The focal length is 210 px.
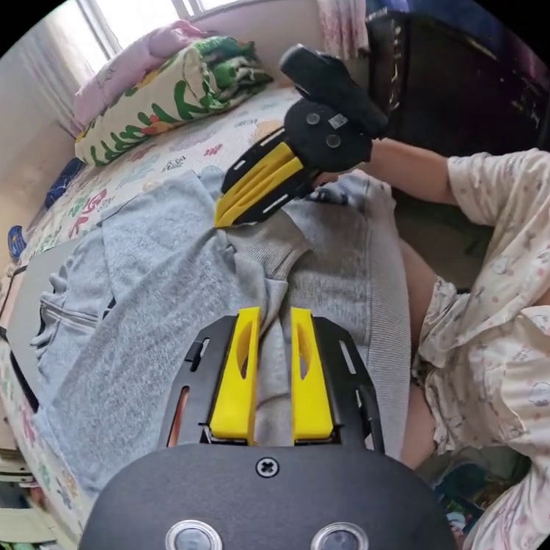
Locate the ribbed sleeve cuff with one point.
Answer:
(270,248)

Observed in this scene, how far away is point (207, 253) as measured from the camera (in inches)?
15.39

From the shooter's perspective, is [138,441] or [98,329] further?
[98,329]

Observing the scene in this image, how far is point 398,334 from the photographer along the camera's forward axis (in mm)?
272

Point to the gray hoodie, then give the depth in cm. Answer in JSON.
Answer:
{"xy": [160, 291], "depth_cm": 36.8}

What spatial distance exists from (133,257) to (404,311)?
1.879ft

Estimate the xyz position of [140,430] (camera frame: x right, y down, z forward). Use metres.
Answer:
(-0.240, 0.260, 0.244)

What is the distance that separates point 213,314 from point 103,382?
11.66 inches

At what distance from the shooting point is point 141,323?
0.34 m

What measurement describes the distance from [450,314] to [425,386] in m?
0.27

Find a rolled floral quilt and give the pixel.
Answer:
(168,94)

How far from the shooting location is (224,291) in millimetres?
342

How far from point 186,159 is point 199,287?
59.5 centimetres

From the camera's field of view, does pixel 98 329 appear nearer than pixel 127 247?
Yes

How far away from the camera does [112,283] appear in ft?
1.32

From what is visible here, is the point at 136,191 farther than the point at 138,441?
Yes

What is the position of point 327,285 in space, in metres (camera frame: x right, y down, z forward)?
(0.079, 0.015, 0.306)

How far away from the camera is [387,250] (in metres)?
0.34

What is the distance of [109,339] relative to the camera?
1.112ft

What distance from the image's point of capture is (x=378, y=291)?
0.967ft
